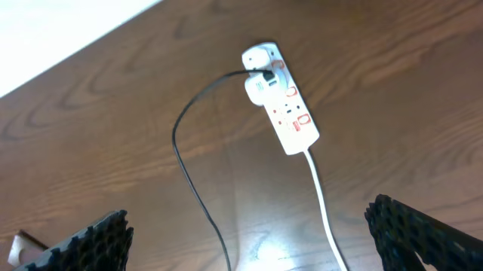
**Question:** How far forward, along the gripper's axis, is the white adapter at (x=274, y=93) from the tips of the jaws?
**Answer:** around 32 cm

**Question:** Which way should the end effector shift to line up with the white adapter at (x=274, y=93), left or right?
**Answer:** right

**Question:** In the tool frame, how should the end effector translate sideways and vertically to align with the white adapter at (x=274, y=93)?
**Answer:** right: 6 cm / down: 4 cm

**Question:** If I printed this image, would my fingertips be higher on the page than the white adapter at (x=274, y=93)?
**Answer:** no

